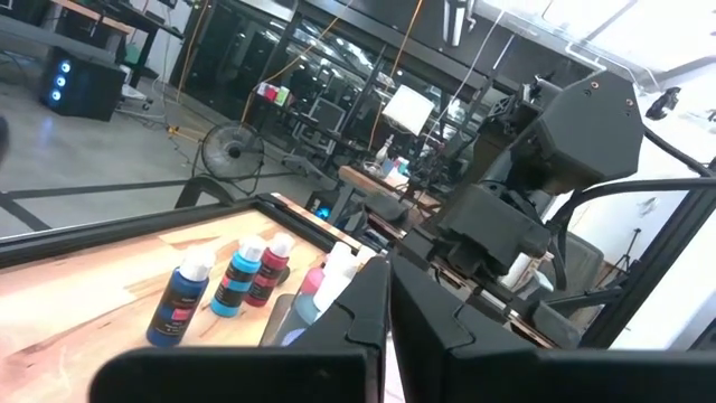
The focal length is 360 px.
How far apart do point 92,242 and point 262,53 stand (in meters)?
4.089

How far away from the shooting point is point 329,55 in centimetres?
385.7

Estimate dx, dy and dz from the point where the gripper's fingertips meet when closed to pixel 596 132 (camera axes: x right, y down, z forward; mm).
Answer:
(136, -64, 112)

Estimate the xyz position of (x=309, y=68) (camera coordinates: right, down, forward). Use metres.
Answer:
(-0.549, -1.463, 3.891)

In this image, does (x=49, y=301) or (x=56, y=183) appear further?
(x=56, y=183)

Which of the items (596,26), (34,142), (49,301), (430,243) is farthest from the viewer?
(596,26)

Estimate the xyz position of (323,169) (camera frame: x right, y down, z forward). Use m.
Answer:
(-0.373, -0.361, 3.713)

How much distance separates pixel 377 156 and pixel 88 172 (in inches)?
72.49

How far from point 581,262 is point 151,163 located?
11.372 feet

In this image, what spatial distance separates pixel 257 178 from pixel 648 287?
10.442ft

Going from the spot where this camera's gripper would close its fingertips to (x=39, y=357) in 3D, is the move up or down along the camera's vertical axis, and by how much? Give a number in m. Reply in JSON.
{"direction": "down", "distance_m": 0.100}

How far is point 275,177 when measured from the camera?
3747mm

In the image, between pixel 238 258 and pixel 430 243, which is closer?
pixel 430 243

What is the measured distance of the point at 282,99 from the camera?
3717mm

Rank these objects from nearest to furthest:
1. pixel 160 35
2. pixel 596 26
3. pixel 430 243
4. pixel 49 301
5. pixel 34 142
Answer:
pixel 430 243
pixel 49 301
pixel 34 142
pixel 596 26
pixel 160 35

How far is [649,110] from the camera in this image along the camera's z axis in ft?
10.426

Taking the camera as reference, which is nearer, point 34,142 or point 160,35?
point 34,142

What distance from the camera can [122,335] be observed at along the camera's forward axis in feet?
1.097

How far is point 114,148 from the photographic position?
2.807 metres

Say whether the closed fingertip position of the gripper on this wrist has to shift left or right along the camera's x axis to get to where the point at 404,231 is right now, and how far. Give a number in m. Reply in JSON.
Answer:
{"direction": "right", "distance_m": 0.025}

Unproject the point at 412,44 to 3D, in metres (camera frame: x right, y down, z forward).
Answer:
(0.529, -1.639, 3.686)

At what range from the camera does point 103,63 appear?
118.67 inches

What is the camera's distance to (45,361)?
0.915ft

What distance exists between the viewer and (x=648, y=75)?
3144 millimetres

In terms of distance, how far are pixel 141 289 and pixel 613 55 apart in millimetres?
4040

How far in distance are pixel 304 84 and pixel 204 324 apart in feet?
12.523

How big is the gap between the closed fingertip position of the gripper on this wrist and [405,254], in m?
0.168
